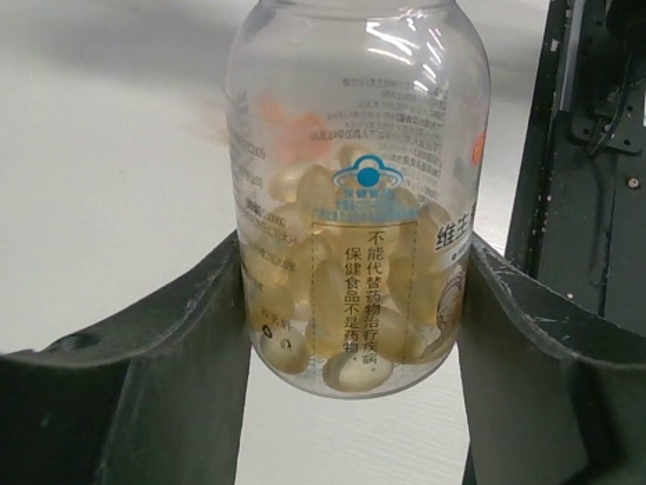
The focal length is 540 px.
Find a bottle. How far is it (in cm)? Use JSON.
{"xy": [356, 76], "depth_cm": 8.9}
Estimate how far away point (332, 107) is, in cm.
9.0
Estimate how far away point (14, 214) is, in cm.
47.4
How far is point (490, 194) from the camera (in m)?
0.502
